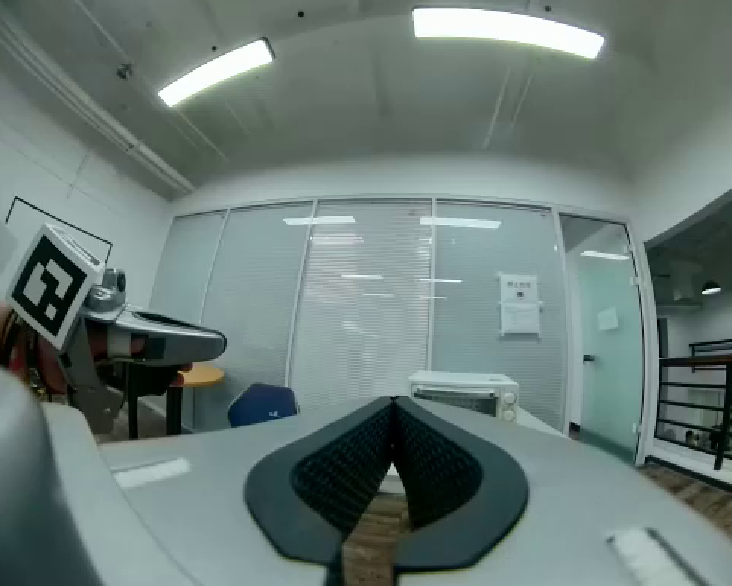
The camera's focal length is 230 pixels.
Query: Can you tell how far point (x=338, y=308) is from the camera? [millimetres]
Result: About 1774 mm
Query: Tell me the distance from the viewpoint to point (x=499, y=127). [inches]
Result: About 68.7 in
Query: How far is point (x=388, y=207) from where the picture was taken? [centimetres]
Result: About 187.6 cm
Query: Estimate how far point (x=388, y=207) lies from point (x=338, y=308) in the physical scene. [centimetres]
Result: About 93.8 cm
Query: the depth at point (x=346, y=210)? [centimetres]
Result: About 195.7 cm
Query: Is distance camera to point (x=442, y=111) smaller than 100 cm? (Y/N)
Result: N
